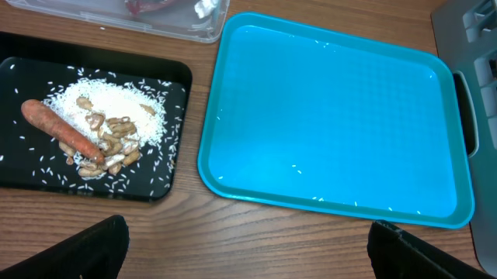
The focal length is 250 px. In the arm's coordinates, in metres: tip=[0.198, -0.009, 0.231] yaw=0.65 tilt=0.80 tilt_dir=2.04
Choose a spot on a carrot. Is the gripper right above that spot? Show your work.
Carrot: at (40, 115)
Going straight down, the gripper lands at: (214, 225)
Offset right in the picture ~ -0.212 m
Offset up in the picture ~ 0.122 m
Picture right, in the arm's axes = (cos(yaw), sin(yaw)) = (cos(0.65), sin(0.65)) = (0.796, 0.605)
Picture up, in the arm's axes = (-sin(yaw), cos(yaw)) = (-0.605, 0.796)
Move = offset right * picture right + offset up * picture up = -0.212 * (0.796, 0.605) + 0.122 * (-0.605, 0.796) = (-0.243, -0.031) m
Target = tip + move = (0.198, -0.009) + (-0.243, -0.031) = (-0.045, -0.040) m
Distance to move = sqrt((-0.243)**2 + (-0.031)**2) = 0.245 m
Lined up (within 0.02 m)? 0.245 >= 0.02, so no
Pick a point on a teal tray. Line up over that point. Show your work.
Teal tray: at (331, 136)
Going straight down, the gripper lands at: (214, 225)
Offset right in the picture ~ 0.171 m
Offset up in the picture ~ 0.130 m
Picture right, in the arm's axes = (cos(yaw), sin(yaw)) = (cos(0.65), sin(0.65)) = (0.796, 0.605)
Picture up, in the arm's axes = (-sin(yaw), cos(yaw)) = (-0.605, 0.796)
Move = offset right * picture right + offset up * picture up = 0.171 * (0.796, 0.605) + 0.130 * (-0.605, 0.796) = (0.057, 0.207) m
Target = tip + move = (0.198, -0.009) + (0.057, 0.207) = (0.255, 0.198) m
Distance to move = sqrt(0.057**2 + 0.207**2) = 0.215 m
Lined up before the move (within 0.02 m)? 0.215 >= 0.02, so no
